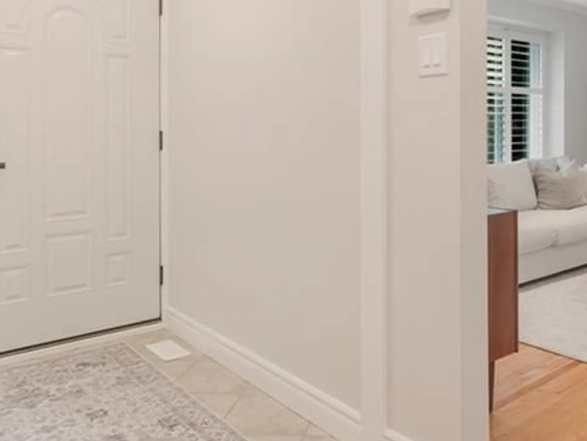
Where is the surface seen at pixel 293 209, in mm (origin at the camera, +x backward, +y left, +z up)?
(-2562, -16, 54)

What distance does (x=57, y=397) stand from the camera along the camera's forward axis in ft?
9.79

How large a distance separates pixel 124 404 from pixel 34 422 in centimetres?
31

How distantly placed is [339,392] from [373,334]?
380 mm

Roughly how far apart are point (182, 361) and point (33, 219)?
106 centimetres

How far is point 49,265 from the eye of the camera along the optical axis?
140 inches

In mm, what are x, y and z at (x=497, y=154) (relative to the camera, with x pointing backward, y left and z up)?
(-5788, -2051, 647)

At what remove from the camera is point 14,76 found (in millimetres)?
3338

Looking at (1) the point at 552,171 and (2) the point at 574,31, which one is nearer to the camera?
(1) the point at 552,171

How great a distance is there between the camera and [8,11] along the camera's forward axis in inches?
129

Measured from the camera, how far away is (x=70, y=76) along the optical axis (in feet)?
11.4

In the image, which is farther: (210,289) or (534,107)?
(534,107)

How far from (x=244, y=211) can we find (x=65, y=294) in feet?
4.05

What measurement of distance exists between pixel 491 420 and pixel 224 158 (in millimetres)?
1713

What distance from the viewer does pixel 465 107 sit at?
1.72 meters

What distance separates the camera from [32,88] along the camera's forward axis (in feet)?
11.1

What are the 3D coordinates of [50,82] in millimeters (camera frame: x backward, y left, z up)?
(-3423, 1222, 738)

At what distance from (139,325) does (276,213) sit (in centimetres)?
151

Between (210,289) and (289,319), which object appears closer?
(289,319)

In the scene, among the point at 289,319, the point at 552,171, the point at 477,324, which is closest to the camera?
the point at 477,324

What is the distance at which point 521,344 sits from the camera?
3131 mm

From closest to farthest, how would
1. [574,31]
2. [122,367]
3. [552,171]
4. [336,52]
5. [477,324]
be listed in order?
[477,324]
[336,52]
[122,367]
[552,171]
[574,31]

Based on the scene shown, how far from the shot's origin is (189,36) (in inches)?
133
